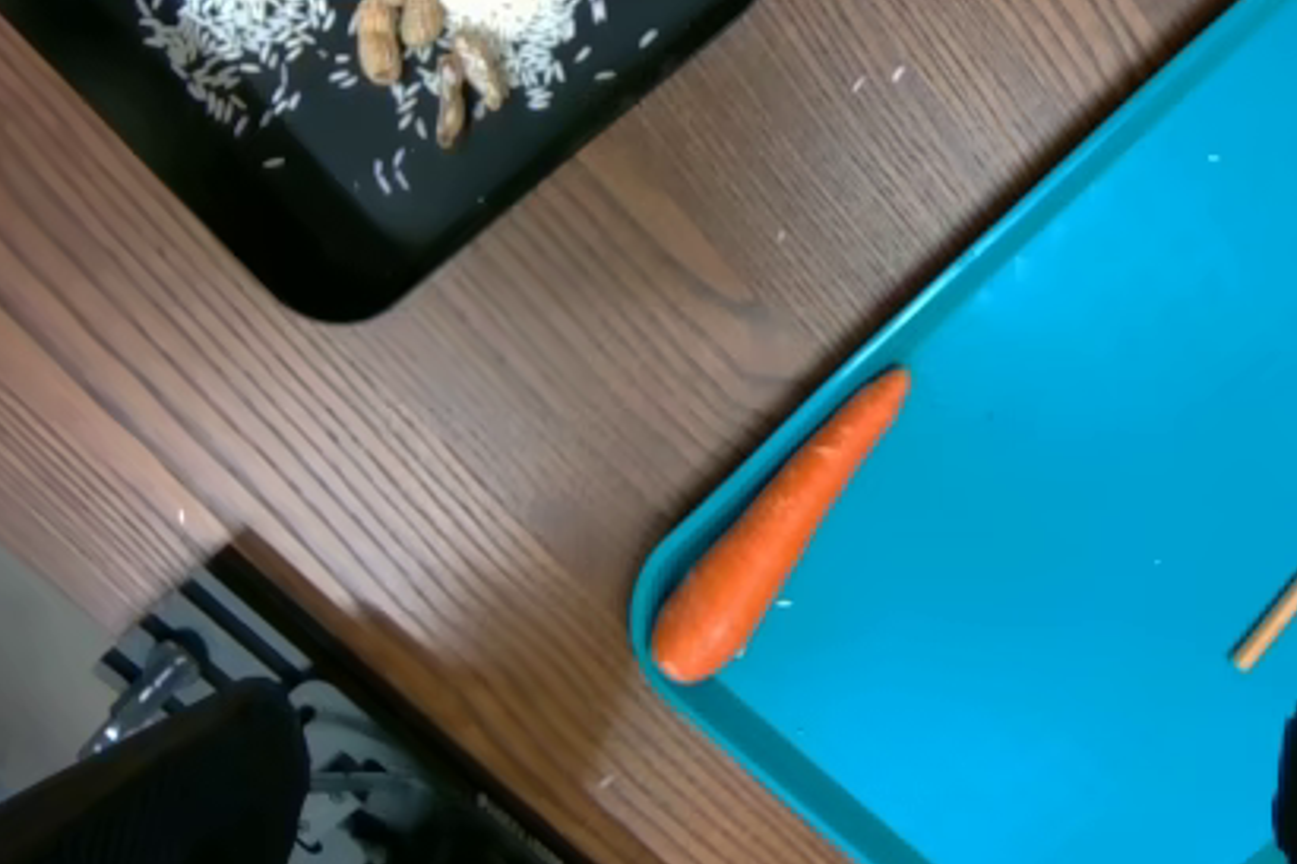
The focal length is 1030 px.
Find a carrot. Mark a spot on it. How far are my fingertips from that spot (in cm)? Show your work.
Where the fingertips would meet: at (785, 737), depth ≈ 9.5 cm
Carrot: at (710, 618), depth ≈ 35.9 cm
Forward = object depth - fingertip depth = 35.9 - 9.5 = 26.4 cm
Right of the fingertips ≈ -2.9 cm
Down from the fingertips ≈ 5.2 cm
Total distance = √(forward² + right² + down²) = √(26.4² + (-2.9)² + 5.2²) = 27.1 cm
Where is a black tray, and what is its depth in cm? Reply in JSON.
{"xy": [330, 238], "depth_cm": 34.1}
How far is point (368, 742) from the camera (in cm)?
36.8
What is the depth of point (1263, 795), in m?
0.43
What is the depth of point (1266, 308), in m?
0.37
